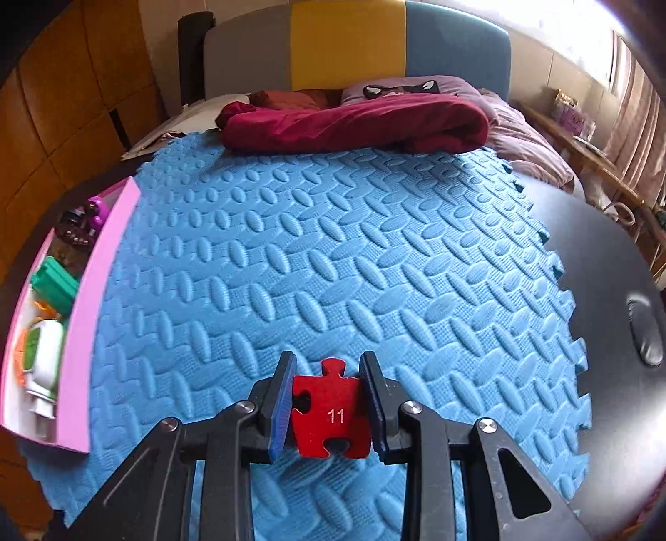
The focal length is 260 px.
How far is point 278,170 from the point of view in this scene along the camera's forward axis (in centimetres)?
24.1

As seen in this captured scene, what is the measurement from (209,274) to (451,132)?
0.279m

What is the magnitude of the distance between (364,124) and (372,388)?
25.5 cm

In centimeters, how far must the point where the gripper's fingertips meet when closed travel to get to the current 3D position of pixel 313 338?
1.7

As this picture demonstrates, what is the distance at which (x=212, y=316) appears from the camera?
0.496 feet

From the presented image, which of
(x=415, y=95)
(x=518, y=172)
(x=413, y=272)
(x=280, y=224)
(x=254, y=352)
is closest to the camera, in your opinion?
(x=254, y=352)

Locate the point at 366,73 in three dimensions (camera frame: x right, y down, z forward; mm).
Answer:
(125, -699, 593)

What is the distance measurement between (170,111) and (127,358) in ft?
5.180

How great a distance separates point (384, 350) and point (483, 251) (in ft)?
0.386

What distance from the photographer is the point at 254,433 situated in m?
0.069

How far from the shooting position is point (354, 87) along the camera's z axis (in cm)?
59.0

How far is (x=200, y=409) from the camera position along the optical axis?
0.119m

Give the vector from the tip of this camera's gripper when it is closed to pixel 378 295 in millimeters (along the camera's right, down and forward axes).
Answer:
(30, -33, 26)

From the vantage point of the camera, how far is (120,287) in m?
0.169

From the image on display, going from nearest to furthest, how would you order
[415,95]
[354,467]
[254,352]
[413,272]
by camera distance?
[354,467] < [254,352] < [413,272] < [415,95]

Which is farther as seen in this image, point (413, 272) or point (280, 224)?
point (280, 224)

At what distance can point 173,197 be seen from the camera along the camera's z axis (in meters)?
0.235

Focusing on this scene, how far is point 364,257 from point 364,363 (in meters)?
0.083

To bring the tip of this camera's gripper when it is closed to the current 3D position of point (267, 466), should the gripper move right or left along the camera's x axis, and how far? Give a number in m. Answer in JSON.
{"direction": "left", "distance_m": 0.031}

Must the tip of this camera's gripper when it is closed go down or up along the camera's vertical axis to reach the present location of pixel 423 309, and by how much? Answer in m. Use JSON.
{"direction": "up", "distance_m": 0.025}

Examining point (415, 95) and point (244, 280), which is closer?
point (244, 280)

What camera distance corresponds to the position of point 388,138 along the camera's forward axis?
0.237 meters

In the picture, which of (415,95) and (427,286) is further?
(415,95)

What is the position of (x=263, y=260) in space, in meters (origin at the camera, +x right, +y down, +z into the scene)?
(-0.044, -0.021, 0.174)

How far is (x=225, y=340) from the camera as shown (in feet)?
0.464

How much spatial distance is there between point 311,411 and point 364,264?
0.101m

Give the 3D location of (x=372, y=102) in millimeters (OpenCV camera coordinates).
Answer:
(61, -253, 272)
